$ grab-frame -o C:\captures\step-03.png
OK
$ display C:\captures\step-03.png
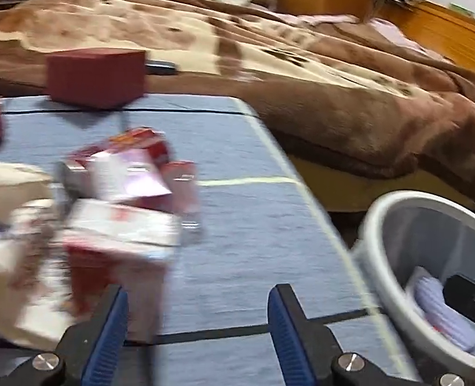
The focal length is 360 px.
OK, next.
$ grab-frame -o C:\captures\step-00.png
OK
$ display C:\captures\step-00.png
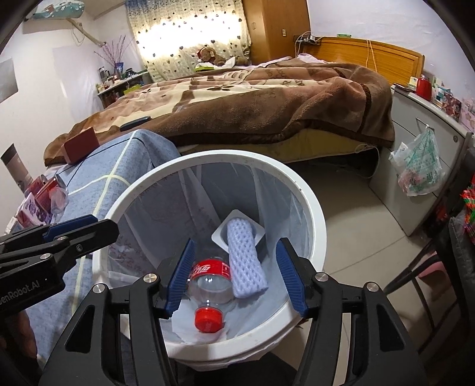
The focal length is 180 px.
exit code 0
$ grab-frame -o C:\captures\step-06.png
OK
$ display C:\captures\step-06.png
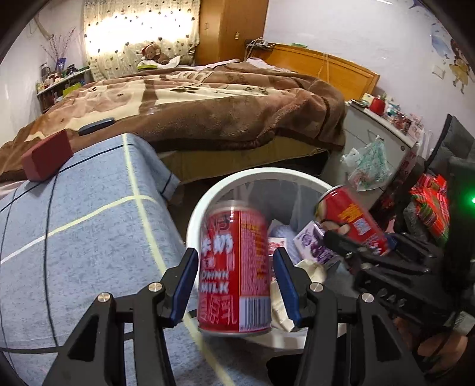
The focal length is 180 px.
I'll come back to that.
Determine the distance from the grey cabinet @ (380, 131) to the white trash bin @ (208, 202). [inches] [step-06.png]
33.9
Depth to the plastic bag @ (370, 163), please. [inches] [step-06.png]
26.1
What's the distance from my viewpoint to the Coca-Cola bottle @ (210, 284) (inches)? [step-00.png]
7.8
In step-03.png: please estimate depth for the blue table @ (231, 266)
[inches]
9.7
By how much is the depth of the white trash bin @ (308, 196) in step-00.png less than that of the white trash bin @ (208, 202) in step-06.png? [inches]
1.9
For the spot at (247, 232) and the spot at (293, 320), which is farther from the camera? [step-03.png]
spot at (247, 232)
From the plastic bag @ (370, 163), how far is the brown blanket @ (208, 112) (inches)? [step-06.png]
28.8
